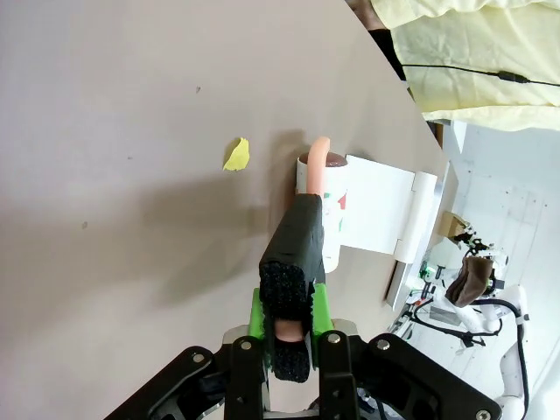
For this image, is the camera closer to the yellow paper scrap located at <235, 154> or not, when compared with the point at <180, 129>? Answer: no
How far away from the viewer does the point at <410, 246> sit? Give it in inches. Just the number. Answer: 13.7
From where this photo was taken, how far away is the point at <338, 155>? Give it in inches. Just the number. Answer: 11.7
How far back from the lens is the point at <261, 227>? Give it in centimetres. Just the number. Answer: 25.4
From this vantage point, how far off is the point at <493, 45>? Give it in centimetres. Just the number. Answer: 41.0
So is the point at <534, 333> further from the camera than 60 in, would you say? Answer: yes
